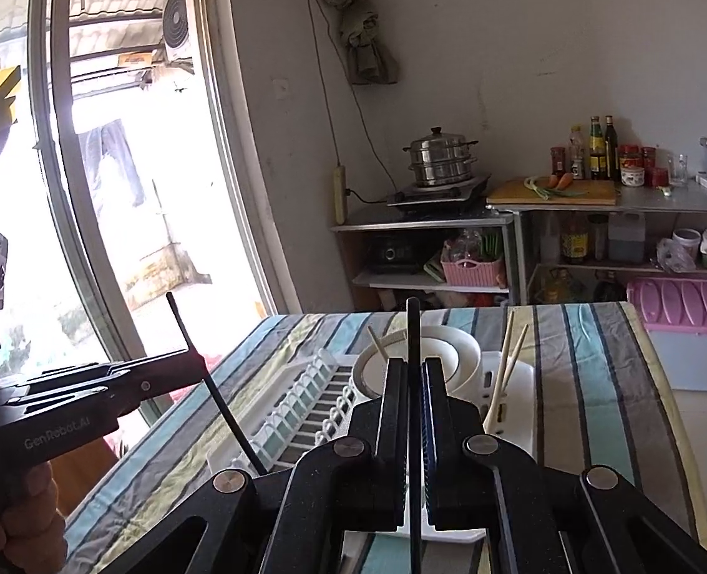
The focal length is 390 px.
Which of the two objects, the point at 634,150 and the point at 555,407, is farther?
the point at 634,150

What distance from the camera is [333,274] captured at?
1607 mm

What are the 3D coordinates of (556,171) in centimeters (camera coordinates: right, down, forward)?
(81.2, -47.2, 134.8)

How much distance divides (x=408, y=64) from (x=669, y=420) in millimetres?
1713

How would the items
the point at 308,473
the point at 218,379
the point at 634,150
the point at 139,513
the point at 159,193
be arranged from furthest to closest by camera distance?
the point at 159,193, the point at 634,150, the point at 218,379, the point at 139,513, the point at 308,473

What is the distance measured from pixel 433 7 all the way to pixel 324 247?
1.184 meters

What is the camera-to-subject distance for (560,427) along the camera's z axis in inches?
14.56

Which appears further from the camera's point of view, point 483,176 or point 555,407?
point 483,176

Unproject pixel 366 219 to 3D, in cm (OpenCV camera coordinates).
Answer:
(5.0, -27.1, 152.3)

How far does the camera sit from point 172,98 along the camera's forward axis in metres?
2.563

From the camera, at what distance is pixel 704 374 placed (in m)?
0.903

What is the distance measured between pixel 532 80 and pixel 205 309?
279.4 centimetres

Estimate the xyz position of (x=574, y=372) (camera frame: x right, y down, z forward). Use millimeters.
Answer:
(289, 117, 441)

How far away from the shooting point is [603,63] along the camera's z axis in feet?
3.537

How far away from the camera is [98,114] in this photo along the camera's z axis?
2336mm

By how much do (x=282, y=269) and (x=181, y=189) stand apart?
2.105 meters

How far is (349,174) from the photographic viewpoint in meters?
1.616

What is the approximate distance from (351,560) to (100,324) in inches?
40.25

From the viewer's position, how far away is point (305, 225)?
1455 mm

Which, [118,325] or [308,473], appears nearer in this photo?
[308,473]

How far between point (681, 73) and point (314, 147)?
1513mm

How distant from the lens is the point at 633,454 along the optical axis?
29.4 cm

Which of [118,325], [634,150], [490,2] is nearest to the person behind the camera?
[118,325]
